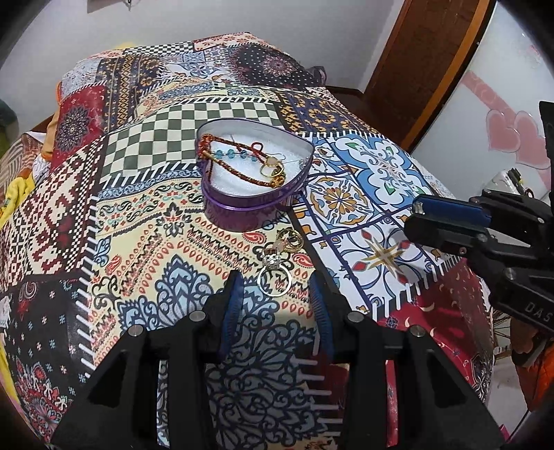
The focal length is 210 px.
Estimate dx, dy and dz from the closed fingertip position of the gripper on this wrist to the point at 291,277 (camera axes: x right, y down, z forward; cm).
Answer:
(0.9, -0.1, 0.1)

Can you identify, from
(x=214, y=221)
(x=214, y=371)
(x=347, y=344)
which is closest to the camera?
(x=347, y=344)

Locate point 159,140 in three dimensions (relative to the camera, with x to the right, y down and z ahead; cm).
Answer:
(-11.8, -8.3, 17.7)

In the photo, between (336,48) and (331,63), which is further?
(331,63)

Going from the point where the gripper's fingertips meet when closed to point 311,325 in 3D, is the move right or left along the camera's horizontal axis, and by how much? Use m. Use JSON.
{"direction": "right", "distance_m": 0.020}

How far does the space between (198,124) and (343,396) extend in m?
0.26

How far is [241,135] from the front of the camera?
6.94 inches

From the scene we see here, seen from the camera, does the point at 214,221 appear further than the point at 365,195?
No

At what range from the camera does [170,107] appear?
19.9cm

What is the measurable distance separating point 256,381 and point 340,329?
5.8cm

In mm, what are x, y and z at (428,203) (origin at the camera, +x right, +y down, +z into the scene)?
(100, -13, 115)

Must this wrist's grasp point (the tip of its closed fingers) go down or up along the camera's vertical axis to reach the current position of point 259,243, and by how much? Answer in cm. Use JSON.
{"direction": "up", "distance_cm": 2.1}

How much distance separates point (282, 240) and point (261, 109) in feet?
0.59

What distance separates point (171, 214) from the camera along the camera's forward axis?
0.460 feet

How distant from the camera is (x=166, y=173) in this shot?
162 mm

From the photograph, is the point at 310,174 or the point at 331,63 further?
the point at 331,63

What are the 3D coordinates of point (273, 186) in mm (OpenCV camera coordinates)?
(-3, -26, 147)

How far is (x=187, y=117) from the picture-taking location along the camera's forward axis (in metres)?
0.20

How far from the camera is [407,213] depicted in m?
0.17

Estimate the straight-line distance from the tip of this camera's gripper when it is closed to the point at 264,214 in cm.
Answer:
4.4

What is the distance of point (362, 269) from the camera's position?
0.452 ft

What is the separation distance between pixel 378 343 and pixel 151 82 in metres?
0.55

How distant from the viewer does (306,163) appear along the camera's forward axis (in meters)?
0.16

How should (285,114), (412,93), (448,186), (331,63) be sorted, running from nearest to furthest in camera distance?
(285,114) < (448,186) < (412,93) < (331,63)

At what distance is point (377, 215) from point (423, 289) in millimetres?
78

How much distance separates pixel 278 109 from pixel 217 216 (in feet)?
0.61

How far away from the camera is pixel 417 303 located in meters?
0.11
